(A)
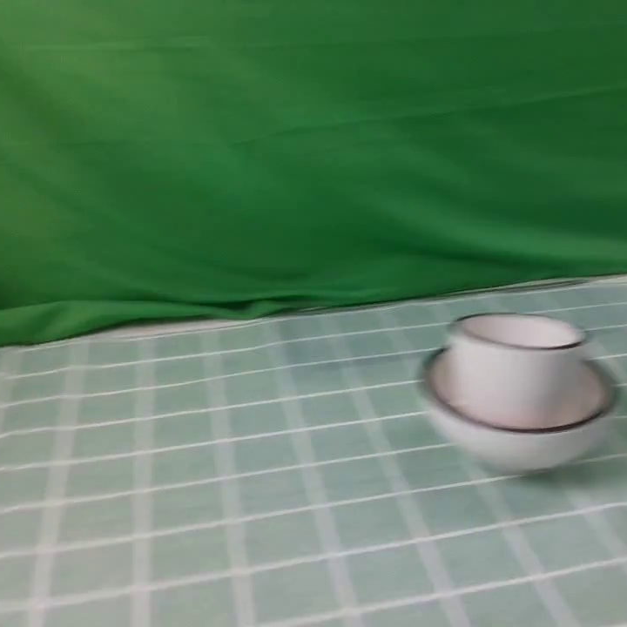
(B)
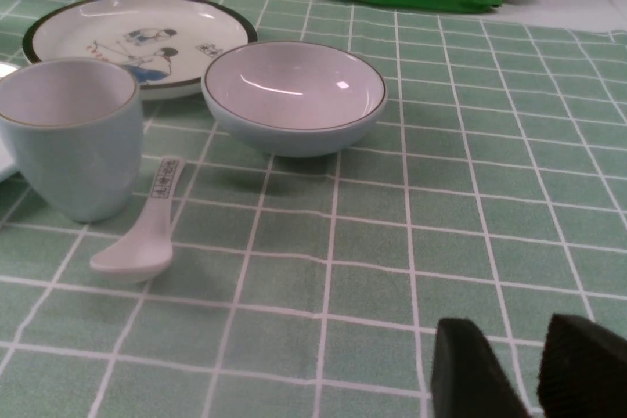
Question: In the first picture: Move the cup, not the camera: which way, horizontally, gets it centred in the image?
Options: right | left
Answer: left

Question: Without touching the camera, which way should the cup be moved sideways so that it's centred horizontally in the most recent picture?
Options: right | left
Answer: right

